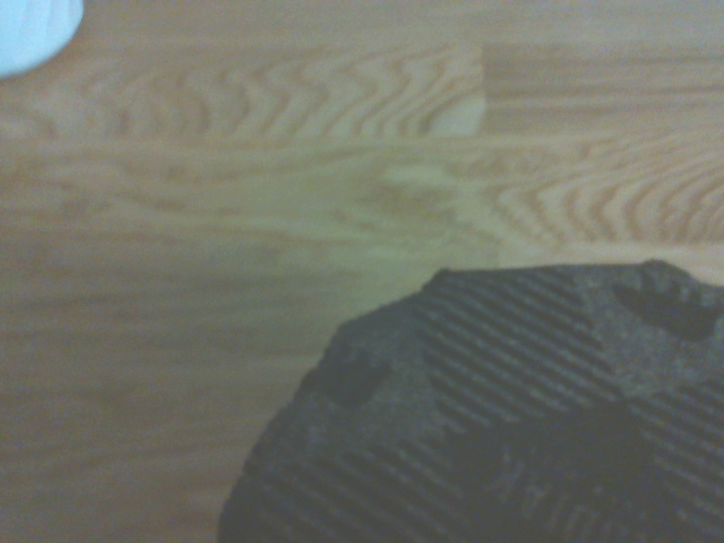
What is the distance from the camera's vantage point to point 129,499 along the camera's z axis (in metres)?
0.21

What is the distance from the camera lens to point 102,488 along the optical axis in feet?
0.68

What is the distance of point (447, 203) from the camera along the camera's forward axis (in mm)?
261

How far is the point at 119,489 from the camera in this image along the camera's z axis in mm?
208

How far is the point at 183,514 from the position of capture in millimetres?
204

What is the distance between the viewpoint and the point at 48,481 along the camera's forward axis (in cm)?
20.9

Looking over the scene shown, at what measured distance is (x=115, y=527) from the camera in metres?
0.20

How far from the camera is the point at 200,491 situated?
0.680 feet
